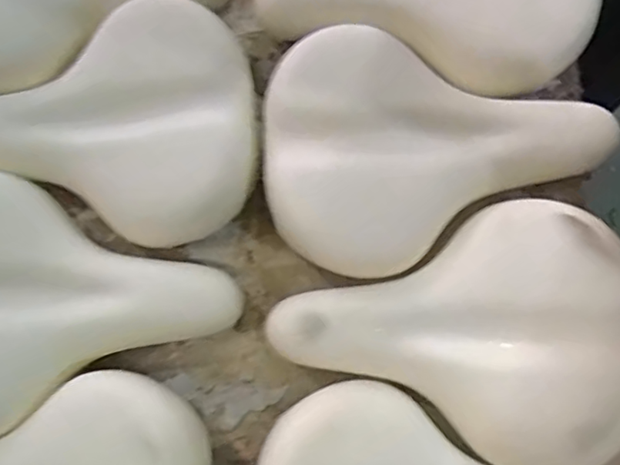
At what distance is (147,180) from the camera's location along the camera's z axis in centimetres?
42.7

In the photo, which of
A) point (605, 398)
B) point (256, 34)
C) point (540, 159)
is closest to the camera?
point (605, 398)

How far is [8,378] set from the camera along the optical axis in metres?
0.408

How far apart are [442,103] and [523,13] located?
0.296 feet

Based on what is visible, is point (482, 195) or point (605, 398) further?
point (482, 195)

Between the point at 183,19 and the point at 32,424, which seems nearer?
the point at 32,424

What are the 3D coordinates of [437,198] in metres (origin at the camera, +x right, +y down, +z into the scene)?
(0.093, -0.025, 0.440)

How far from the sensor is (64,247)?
433 mm

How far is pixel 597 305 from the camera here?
15.52 inches

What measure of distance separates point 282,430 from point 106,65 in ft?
0.969

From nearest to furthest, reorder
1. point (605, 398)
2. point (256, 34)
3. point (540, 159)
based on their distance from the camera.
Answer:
point (605, 398) < point (540, 159) < point (256, 34)

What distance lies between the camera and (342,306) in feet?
1.375

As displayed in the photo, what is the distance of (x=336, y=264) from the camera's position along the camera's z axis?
44.0 cm

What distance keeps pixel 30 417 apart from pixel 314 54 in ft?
1.084

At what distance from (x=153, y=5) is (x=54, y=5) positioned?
0.246 feet

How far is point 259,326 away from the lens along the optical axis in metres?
0.467

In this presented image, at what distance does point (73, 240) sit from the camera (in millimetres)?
438

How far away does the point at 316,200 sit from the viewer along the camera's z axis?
1.394 ft

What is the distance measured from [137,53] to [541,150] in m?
0.305

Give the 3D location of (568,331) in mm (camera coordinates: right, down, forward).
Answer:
(171, 66, 396)

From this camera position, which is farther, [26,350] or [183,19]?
[183,19]

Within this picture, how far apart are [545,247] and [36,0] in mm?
414

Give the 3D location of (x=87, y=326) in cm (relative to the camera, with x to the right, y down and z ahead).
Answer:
(-15.7, 6.6, 42.1)
